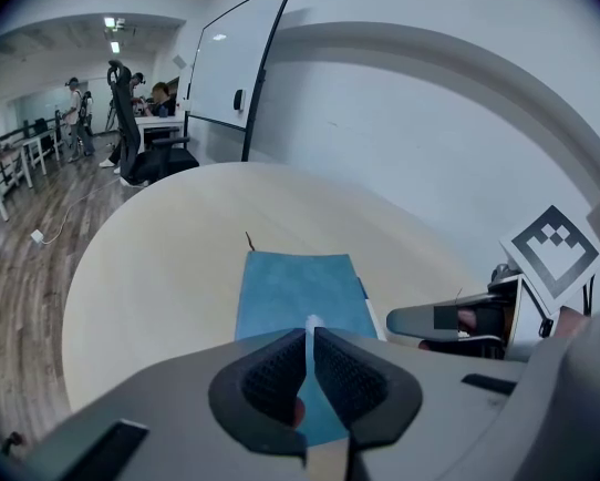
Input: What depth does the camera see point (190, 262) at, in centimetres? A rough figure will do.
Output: Approximately 20 cm.
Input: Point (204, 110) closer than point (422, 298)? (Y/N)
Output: N.
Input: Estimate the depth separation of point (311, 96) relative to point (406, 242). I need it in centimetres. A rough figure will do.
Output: Depth difference is 42 cm.
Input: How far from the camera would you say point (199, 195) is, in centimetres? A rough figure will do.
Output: It's roughly 33 cm from the lens.
